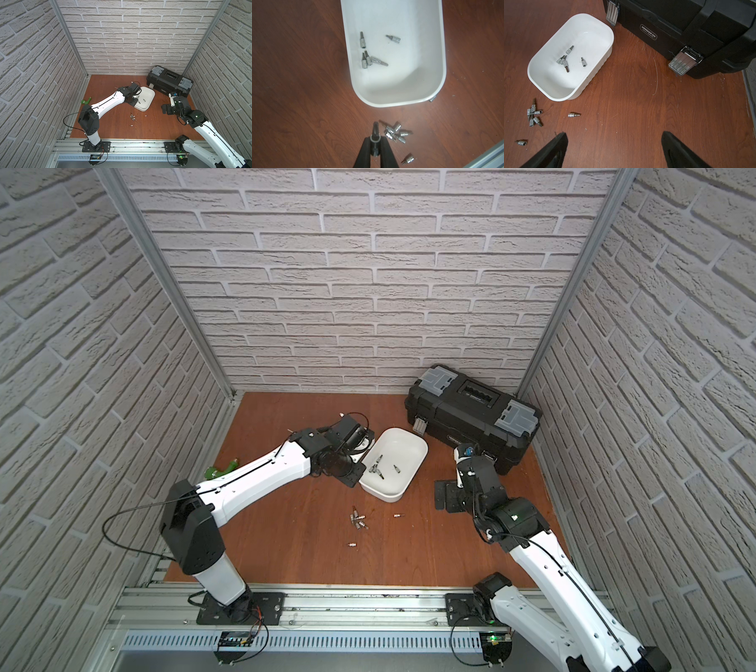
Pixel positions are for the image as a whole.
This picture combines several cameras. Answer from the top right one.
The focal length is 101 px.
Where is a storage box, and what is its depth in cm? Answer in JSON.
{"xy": [529, 67], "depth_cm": 27.7}
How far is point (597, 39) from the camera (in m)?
0.358
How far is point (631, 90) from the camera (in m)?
0.303
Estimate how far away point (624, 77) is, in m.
0.315
